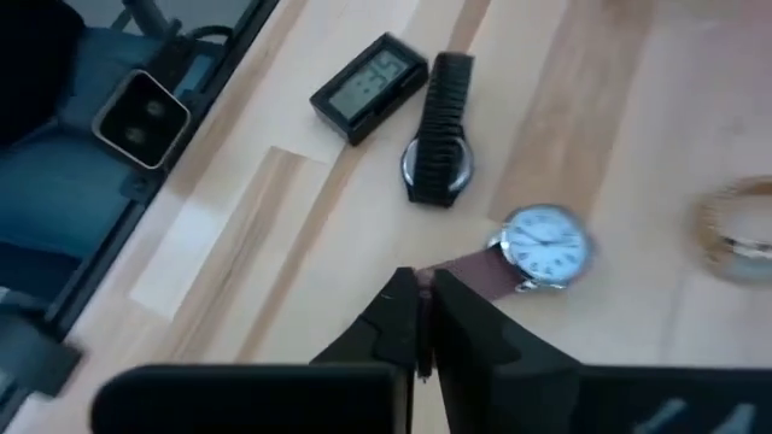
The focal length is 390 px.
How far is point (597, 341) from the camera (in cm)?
16.6
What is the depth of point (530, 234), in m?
0.174
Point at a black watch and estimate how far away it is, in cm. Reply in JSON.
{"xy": [438, 166], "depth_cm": 18.7}
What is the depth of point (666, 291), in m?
0.168
